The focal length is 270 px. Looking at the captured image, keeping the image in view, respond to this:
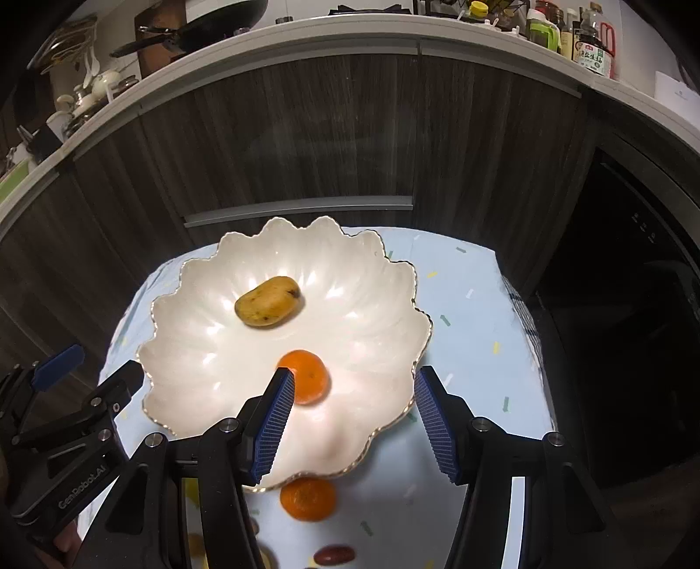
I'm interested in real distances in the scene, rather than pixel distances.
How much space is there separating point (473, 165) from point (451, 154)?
0.05 meters

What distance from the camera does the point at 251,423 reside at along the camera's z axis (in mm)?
77

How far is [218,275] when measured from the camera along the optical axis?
0.970 ft

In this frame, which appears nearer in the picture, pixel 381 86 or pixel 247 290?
pixel 247 290

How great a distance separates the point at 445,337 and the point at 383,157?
0.38 meters

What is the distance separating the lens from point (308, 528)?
165 mm

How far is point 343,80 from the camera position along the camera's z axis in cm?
34.9

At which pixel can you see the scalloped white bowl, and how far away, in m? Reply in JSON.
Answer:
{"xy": [393, 332], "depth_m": 0.244}

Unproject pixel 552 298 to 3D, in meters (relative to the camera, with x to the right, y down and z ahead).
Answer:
(0.539, -0.008, 0.588)

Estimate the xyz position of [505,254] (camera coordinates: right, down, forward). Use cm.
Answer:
(40.7, -12.7, 63.8)

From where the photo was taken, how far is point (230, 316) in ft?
0.97

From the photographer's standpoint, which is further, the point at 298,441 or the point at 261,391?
the point at 261,391

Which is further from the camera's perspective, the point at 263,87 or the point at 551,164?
the point at 551,164

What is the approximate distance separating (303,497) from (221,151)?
592 mm

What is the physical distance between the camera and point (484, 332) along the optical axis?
265mm

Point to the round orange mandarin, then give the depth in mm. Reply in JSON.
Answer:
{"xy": [308, 499], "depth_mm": 159}

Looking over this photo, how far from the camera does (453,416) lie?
75mm

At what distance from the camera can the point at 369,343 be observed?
265mm

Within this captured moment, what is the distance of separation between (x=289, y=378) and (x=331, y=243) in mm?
216
